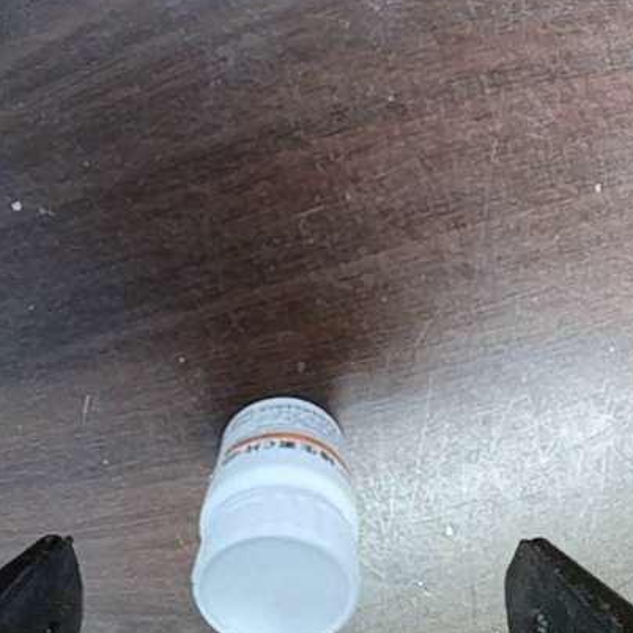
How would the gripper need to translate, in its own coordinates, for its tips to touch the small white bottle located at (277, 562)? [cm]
0.3 left; 1.4 up; 0.7 back
